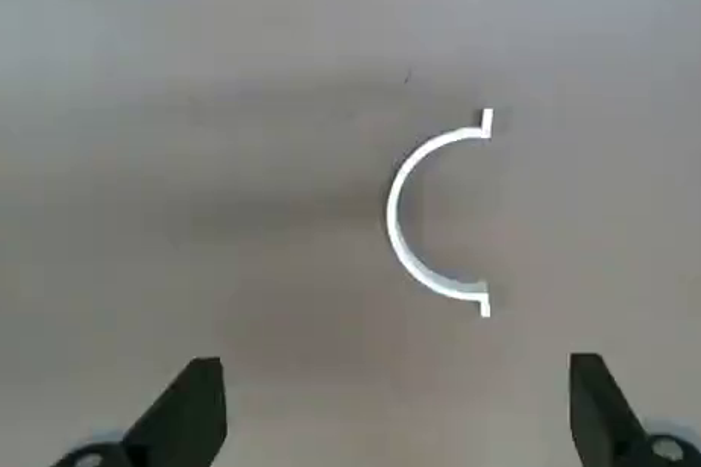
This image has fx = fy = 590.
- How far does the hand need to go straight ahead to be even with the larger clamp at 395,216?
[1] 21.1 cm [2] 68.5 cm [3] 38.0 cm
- [3] 38.0 cm
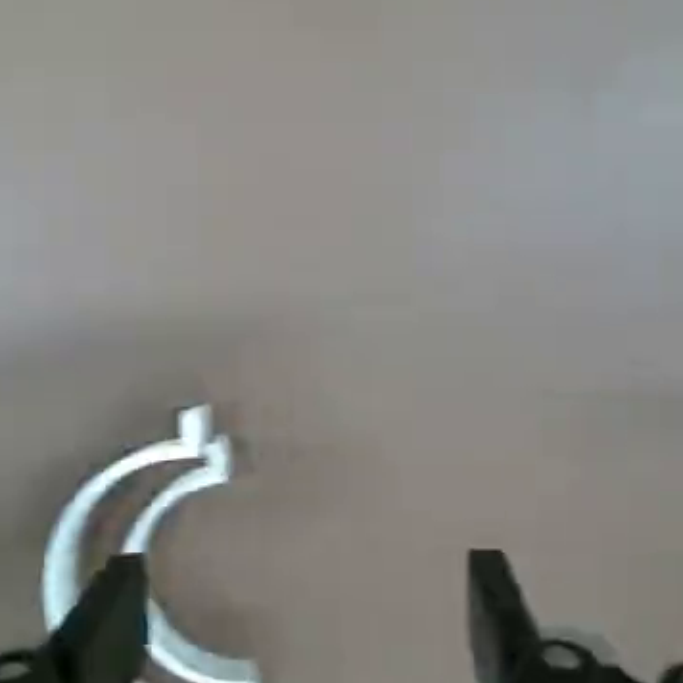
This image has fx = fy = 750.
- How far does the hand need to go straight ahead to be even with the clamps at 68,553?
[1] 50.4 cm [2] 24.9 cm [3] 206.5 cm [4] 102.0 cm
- [2] 24.9 cm
